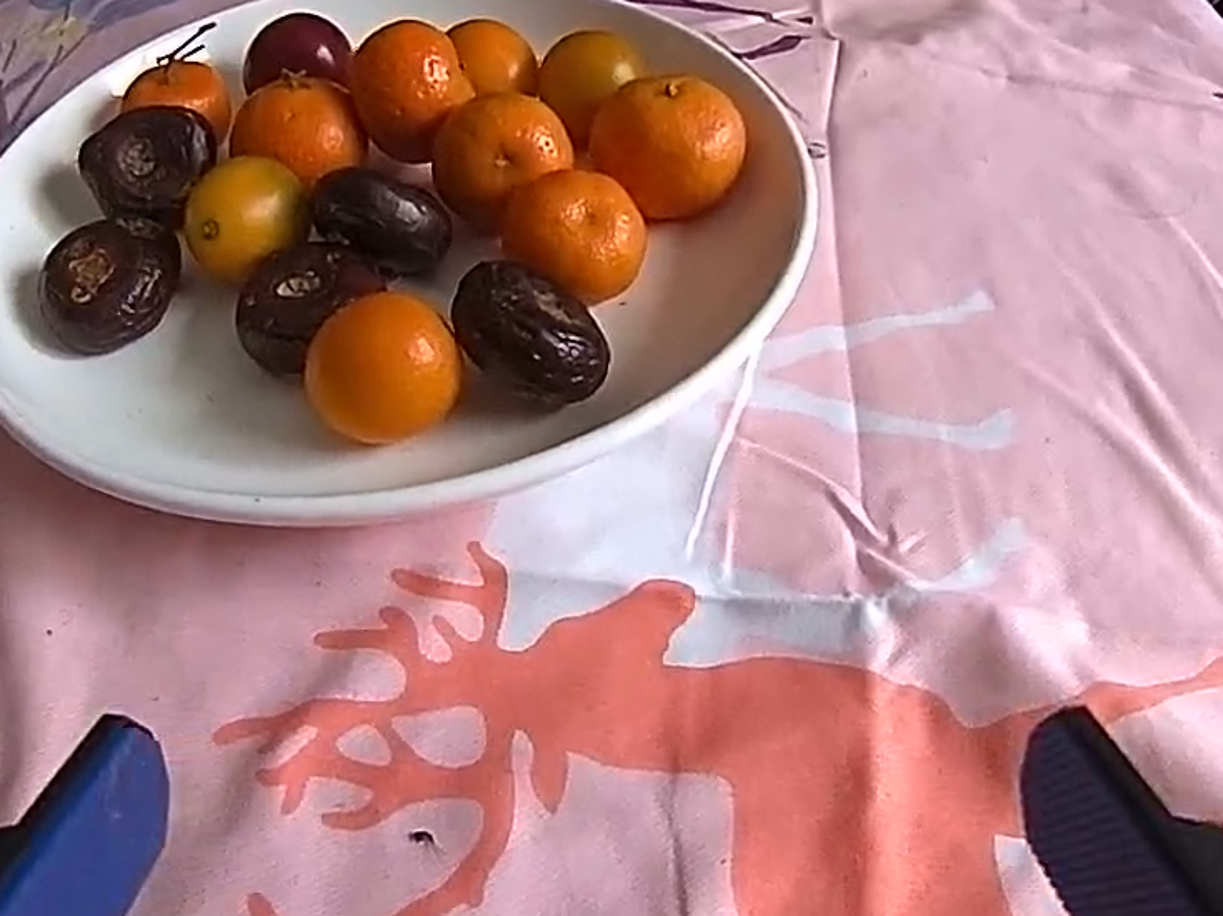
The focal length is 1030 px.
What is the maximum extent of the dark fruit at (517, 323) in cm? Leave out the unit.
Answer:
4.2
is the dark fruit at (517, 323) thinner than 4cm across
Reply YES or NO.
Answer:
YES
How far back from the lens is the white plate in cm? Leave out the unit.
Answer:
25.1
